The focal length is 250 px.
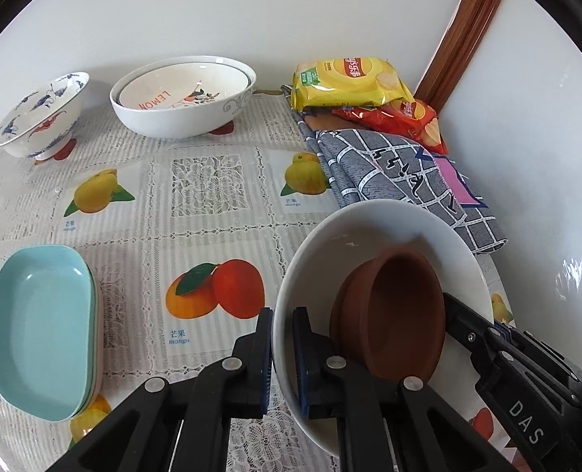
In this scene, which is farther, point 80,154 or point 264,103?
point 264,103

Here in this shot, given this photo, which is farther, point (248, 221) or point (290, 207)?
point (290, 207)

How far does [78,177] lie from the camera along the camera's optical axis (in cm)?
21.8

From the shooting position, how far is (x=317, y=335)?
3.50 inches

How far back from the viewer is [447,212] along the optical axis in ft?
0.947

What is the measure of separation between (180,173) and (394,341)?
0.831 ft

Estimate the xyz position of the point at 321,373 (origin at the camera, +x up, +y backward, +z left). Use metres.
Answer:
(-0.044, -0.072, -0.010)

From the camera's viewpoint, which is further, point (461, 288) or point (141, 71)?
point (141, 71)

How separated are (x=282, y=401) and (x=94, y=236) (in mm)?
229

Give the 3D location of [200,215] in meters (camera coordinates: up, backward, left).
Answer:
(0.020, -0.233, 0.087)

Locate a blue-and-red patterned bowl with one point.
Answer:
(38,117)

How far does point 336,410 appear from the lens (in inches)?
2.42

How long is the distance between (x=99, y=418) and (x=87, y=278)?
0.116 metres

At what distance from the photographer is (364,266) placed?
0.334ft

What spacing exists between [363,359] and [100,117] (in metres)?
0.462

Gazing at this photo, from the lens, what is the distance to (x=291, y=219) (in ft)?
0.835

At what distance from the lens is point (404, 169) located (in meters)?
0.292

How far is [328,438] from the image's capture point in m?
0.071

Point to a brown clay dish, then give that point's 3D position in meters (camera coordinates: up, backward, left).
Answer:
(391,311), at (-0.039, -0.120, -0.053)

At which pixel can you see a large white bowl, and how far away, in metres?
[182,99], 0.314 metres
